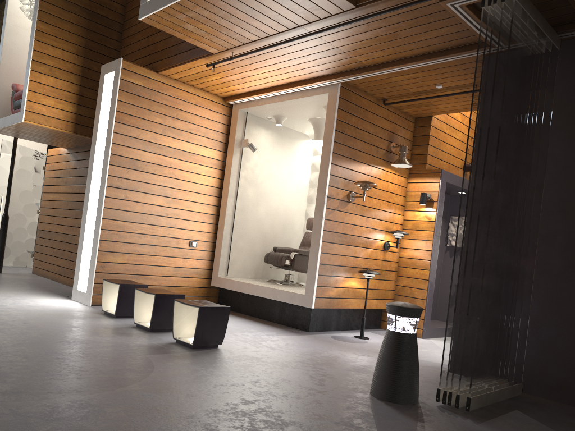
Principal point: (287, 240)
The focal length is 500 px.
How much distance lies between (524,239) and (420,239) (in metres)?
2.99

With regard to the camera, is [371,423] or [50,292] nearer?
[371,423]

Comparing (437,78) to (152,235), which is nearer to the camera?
(437,78)

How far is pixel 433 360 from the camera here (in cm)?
528

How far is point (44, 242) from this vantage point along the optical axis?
870cm

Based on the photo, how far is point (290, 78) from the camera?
6.08 meters

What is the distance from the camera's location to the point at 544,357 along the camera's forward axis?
4179 mm

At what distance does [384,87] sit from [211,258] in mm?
3379

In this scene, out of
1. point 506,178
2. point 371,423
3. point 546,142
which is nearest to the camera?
point 371,423

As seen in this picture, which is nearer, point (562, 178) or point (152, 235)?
point (562, 178)

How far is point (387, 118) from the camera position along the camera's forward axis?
6.65 m

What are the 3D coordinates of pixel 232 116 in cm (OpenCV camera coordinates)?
(-81, -183, 733)

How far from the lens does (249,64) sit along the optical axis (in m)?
5.80

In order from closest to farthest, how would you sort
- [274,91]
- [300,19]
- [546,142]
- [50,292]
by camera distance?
[546,142]
[300,19]
[274,91]
[50,292]

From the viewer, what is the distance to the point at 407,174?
7.09 metres

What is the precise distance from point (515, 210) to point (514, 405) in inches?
58.8

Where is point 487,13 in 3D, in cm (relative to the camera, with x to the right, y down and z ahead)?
(147, -167, 366)

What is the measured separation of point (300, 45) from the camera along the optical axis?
16.7 ft

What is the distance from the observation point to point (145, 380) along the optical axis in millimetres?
3296

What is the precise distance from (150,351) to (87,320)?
4.57 feet

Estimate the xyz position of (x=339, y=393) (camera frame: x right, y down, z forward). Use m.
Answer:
(0.37, 1.09, 3.55)

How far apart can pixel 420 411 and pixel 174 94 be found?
5.17m

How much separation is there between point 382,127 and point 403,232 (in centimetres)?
143
